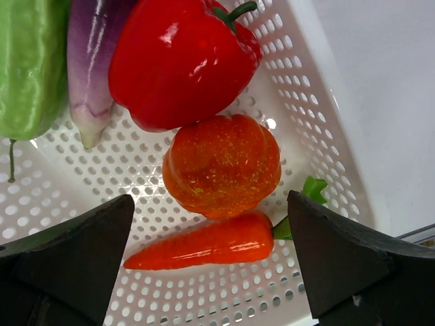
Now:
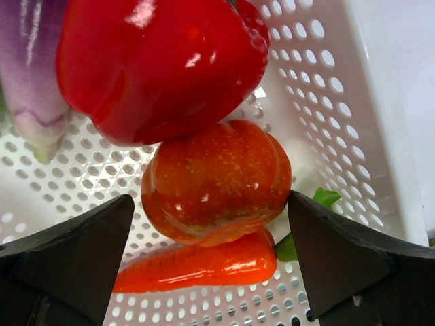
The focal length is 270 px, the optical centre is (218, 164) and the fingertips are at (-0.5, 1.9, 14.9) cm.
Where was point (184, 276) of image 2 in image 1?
[194, 254]
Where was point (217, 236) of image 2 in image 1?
[219, 206]
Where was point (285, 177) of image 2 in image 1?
[271, 157]
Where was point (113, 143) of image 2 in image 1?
[142, 129]
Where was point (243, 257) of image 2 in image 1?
[244, 237]
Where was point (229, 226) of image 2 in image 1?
[228, 193]
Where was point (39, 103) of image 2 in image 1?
[92, 98]
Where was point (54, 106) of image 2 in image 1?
[102, 101]
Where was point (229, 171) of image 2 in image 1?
[224, 146]
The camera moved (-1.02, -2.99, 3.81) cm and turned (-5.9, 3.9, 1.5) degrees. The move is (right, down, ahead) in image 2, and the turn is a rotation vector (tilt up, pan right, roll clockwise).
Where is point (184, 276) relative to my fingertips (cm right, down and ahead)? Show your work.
Same point in image 1: (194, 254)
Lens distortion: small
Without the rotation = (194, 254) rotated by (5.9, -3.9, -1.5) degrees = (178, 225)
Shift in y = 225 - 276 = -51 px
Pixels from centre = 225 - 164 = 61 px
Depth = (focal length × move down - pixels from centre × move ahead) / shift = (270 × (-2.99) - 61 × 3.81) / (-51) = (-807.3 - 232.41) / (-51) = -1039.71 / (-51) = 20.4 cm
Right of the camera = (x - centre x) × depth / focal length = (184 - 218) × 20.4 / 270 = -2.6 cm
Down from the camera = (y - centre y) × depth / focal length = (276 - 164) × 20.4 / 270 = 8.5 cm
From the fingertips = (right, down, depth) - fingertips = (-2.6, 8.5, 20.4) - (-0.5, 1.9, 14.9) = (-2.1, 6.6, 5.5) cm
Between the fingers? no
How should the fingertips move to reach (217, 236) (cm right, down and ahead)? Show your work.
Same point in image 1: (219, 206)
Lens distortion: small
Without the rotation = (219, 206) rotated by (5.9, -3.9, -1.5) degrees = (201, 178)
Shift in y = 178 - 236 = -58 px
Pixels from centre = 178 - 164 = 14 px
Depth = (focal length × move down - pixels from centre × move ahead) / shift = (270 × (-2.99) - 14 × 3.81) / (-58) = (-807.3 - 53.34) / (-58) = -860.64 / (-58) = 14.8 cm
Right of the camera = (x - centre x) × depth / focal length = (217 - 218) × 14.8 / 270 = -0.1 cm
Down from the camera = (y - centre y) × depth / focal length = (236 - 164) × 14.8 / 270 = 3.9 cm
From the fingertips = (right, down, depth) - fingertips = (-0.1, 3.9, 14.8) - (-0.5, 1.9, 14.9) = (0.4, 2.0, -0.1) cm
Between the fingers? maybe
